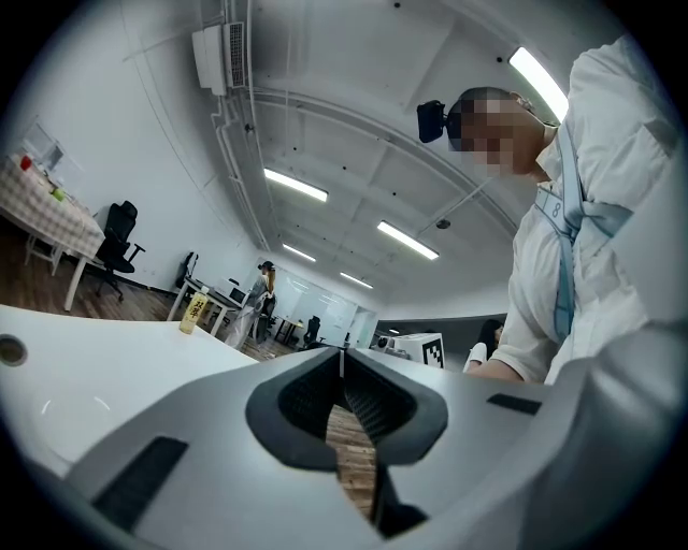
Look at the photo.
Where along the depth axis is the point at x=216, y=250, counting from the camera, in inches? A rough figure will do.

136 in

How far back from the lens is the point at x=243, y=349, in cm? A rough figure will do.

246 cm

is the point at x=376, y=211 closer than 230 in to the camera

yes

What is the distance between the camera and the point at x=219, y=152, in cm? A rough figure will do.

218 cm

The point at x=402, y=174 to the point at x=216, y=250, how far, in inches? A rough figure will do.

174 in

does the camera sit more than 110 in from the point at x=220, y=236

yes

